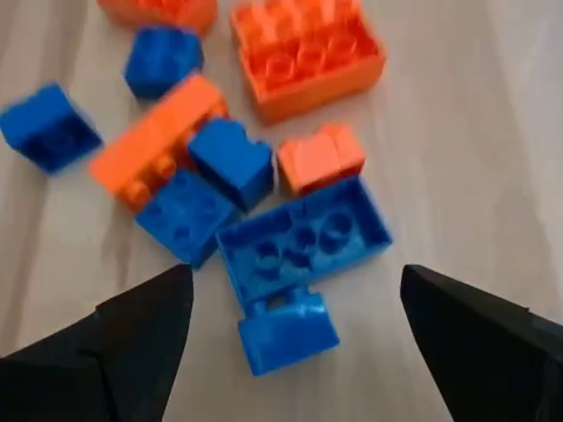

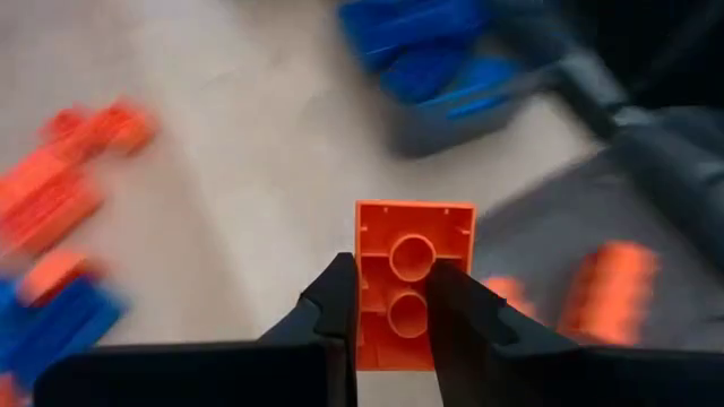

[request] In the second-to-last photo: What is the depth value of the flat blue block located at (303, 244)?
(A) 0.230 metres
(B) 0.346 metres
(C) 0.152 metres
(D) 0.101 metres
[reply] (C)
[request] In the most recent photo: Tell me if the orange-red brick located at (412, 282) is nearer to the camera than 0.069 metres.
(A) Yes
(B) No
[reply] (B)
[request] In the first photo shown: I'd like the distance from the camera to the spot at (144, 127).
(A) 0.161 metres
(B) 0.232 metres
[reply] (A)
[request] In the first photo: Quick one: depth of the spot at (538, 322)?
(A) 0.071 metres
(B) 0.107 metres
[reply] (A)
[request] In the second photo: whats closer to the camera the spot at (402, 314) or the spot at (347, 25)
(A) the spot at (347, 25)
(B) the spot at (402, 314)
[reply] (B)
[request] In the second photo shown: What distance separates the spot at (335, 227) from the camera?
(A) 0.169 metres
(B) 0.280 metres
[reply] (B)
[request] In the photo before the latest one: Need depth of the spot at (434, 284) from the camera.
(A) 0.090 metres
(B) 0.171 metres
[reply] (A)
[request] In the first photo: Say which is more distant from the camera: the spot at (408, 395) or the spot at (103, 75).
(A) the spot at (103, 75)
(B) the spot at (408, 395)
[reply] (A)
